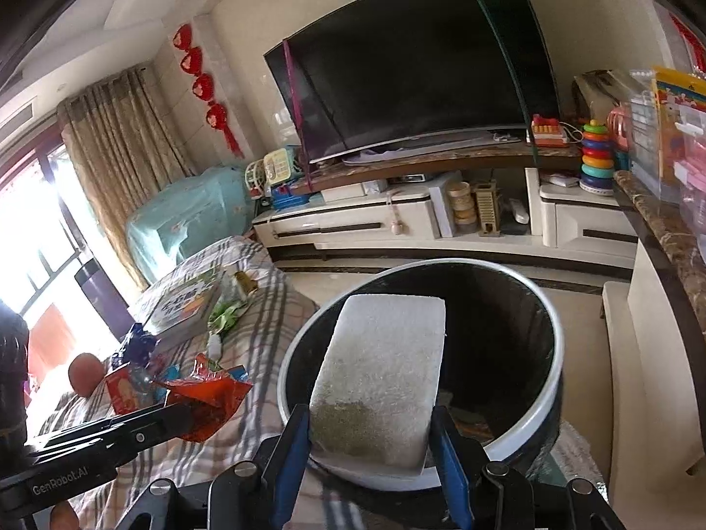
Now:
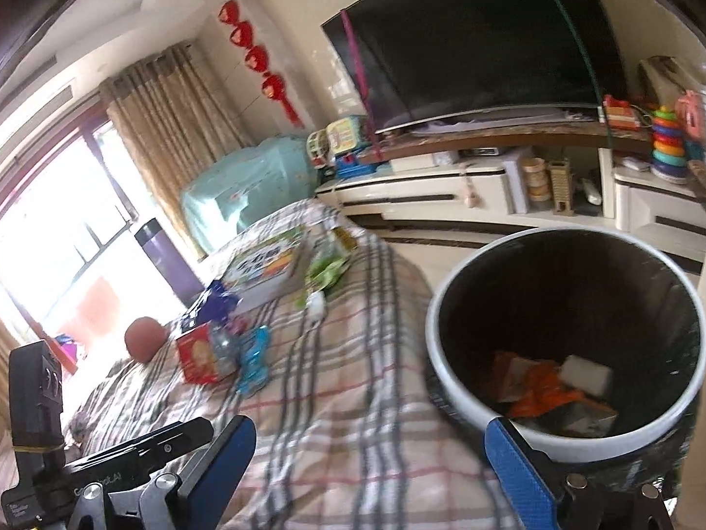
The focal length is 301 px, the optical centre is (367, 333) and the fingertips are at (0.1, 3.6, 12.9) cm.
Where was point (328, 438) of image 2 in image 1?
[211, 461]
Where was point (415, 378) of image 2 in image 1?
[274, 412]
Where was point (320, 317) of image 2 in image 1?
[216, 357]
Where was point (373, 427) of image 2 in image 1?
[240, 453]
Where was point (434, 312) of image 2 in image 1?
[289, 354]
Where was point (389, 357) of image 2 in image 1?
[256, 394]
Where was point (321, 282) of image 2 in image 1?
[218, 325]
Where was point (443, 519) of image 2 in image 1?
[283, 529]
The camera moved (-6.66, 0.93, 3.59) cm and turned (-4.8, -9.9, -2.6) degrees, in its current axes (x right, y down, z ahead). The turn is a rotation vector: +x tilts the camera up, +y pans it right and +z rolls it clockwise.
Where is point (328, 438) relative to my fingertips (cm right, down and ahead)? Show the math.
In image 1: (211, 461)
Lens distortion: too large to triangulate
Depth ≈ 19.6 cm
Right of the camera ≈ -2.7 cm
Down from the camera ≈ 7.1 cm
From the fingertips = (right, down, depth) - fingertips = (-2.7, 7.1, 19.6) - (0.1, 3.6, 12.9) = (-2.8, 3.5, 6.7) cm
Would the fingertips close on that exact spot? no
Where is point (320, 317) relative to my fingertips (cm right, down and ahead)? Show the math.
In image 1: (216, 357)
Lens distortion: too large to triangulate
Depth ≈ 29.8 cm
Right of the camera = (x - centre x) × depth / focal length = (320 - 367) × 29.8 / 301 = -4.7 cm
Down from the camera = (y - centre y) × depth / focal length = (317 - 333) × 29.8 / 301 = -1.6 cm
From the fingertips = (right, down, depth) - fingertips = (-4.7, -1.6, 29.8) - (0.1, 3.6, 12.9) = (-4.8, -5.2, 16.9) cm
Would the fingertips close on that exact spot? no
